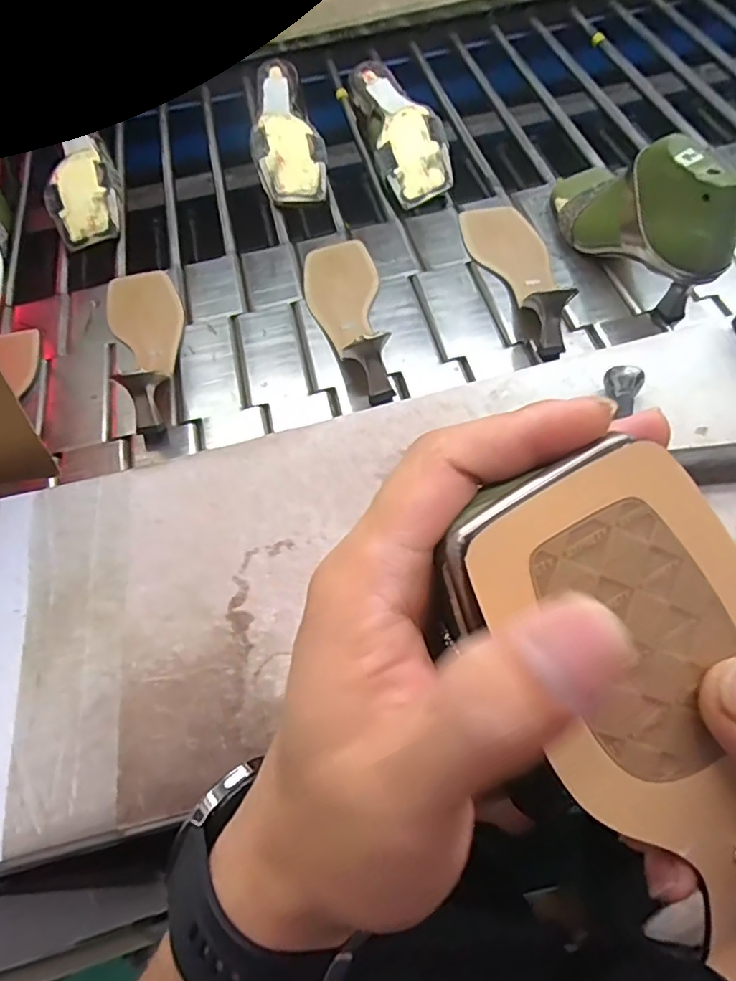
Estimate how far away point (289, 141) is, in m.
0.678
